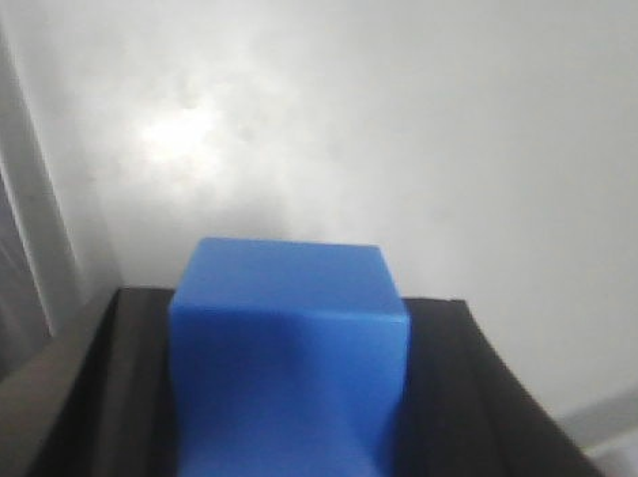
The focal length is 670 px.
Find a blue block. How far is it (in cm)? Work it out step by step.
Pixel: (289, 330)
Edge pixels: (172, 374), (402, 386)
Apparent size = sqrt((402 - 172)^2 + (386 - 374)^2) = 230 px
True size: about 3.3 cm
Depth = focal length * true size / apparent size = 670 * 3.3 / 230 = 9.6 cm
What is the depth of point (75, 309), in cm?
21.2
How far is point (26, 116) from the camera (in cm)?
21.4
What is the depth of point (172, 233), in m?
0.219
